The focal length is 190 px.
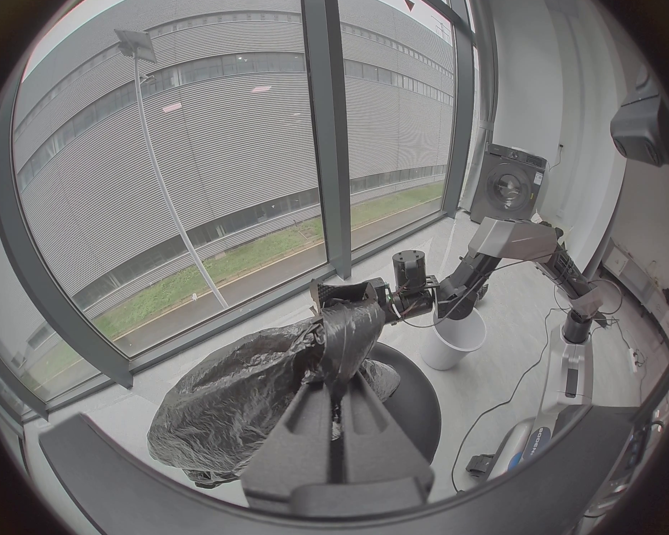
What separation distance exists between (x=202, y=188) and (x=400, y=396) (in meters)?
0.837

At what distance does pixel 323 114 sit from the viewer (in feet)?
1.956

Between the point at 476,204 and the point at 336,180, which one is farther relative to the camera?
the point at 476,204

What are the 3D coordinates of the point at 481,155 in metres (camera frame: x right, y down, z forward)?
(1.294, -0.977, 1.213)

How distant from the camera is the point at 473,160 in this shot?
4.291 ft

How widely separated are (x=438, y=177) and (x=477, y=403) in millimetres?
1631

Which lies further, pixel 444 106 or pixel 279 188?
pixel 444 106

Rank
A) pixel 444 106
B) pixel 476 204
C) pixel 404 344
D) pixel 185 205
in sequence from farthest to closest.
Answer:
pixel 476 204, pixel 444 106, pixel 404 344, pixel 185 205

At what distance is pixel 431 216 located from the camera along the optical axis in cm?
159.7

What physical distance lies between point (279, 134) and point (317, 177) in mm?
256

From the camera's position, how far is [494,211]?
1324 mm

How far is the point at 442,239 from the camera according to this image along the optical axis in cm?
137.8

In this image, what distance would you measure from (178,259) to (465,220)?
7.370 ft

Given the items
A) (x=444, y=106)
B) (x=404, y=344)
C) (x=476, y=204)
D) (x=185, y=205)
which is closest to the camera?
(x=185, y=205)

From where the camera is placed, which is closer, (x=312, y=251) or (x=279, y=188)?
(x=279, y=188)

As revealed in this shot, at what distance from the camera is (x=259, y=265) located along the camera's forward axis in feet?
2.868

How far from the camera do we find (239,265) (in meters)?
0.804

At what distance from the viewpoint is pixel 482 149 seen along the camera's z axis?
3.893 feet

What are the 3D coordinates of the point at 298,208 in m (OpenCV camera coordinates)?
(-0.166, -0.277, 0.837)

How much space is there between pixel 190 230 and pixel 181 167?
0.237 meters

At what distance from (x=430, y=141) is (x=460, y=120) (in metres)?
0.429

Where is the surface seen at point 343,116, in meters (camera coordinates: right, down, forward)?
(0.036, -0.578, 0.589)

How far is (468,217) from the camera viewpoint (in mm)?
1666
